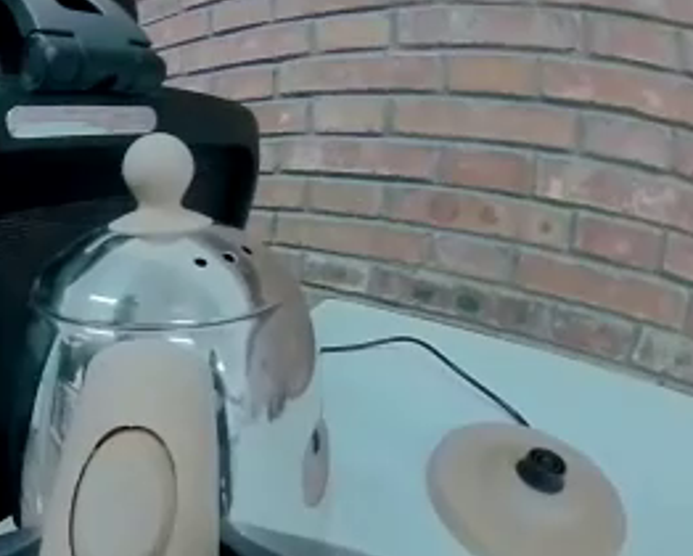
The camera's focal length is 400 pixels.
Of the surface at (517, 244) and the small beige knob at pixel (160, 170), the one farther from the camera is the surface at (517, 244).
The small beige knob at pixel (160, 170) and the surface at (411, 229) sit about 0.513 m from each other.
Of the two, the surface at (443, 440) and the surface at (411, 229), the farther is the surface at (411, 229).
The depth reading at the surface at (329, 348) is 0.489 m.
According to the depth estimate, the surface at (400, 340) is 0.537 m from the camera.
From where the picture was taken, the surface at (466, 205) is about 0.578 m away.
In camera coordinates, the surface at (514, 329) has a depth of 0.591 m.
